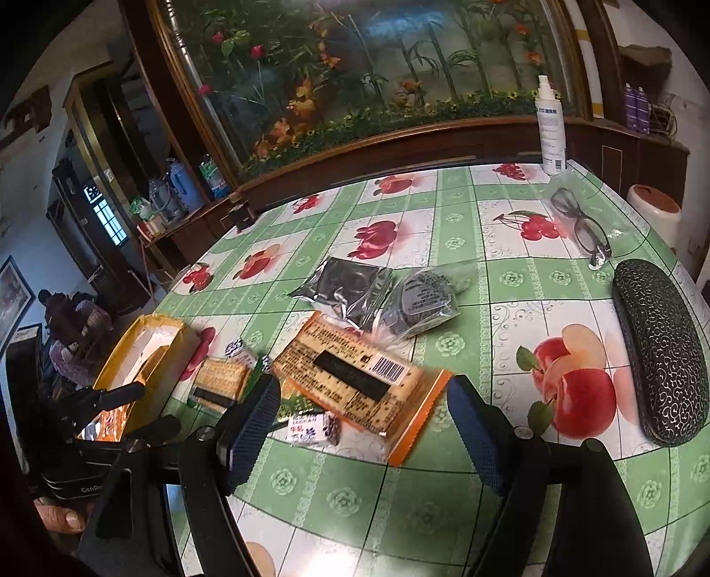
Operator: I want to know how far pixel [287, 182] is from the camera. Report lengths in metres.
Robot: 1.227 meters from the camera.
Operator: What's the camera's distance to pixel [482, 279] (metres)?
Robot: The depth is 0.234 meters.
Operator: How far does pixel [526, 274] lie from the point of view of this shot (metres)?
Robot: About 0.218 meters from the camera.
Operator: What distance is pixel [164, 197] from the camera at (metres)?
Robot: Pixel [164, 197] sits about 1.298 meters away.
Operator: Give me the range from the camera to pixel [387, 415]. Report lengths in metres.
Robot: Around 0.154 meters.
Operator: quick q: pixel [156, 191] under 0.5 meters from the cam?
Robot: No
